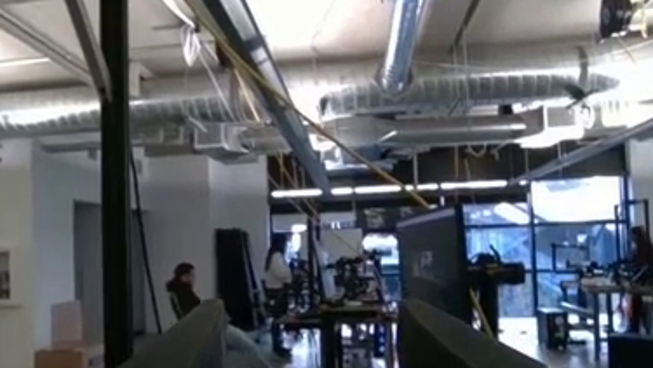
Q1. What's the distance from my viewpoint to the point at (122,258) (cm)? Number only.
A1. 78

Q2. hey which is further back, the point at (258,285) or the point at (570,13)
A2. point at (258,285)

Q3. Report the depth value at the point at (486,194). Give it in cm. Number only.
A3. 612

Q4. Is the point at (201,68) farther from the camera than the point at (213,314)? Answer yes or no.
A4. Yes.

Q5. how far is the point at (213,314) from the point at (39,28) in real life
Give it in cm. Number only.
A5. 428

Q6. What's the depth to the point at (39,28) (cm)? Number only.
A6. 375

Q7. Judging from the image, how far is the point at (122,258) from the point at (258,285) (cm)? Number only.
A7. 465

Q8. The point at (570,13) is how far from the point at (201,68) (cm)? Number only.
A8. 294

